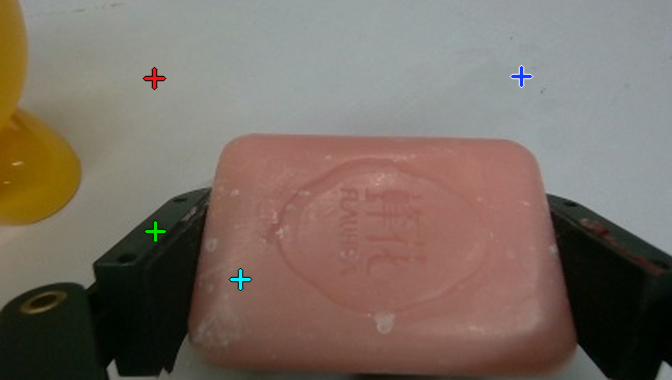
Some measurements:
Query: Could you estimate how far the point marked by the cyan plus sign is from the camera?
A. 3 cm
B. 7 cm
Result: B. 7 cm
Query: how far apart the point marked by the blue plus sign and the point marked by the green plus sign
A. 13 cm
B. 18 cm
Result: A. 13 cm
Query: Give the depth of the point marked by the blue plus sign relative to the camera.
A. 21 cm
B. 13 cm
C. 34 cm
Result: B. 13 cm
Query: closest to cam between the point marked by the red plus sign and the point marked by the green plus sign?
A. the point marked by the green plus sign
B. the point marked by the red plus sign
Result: A. the point marked by the green plus sign
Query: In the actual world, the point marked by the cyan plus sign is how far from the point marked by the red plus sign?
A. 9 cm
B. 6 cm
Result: A. 9 cm
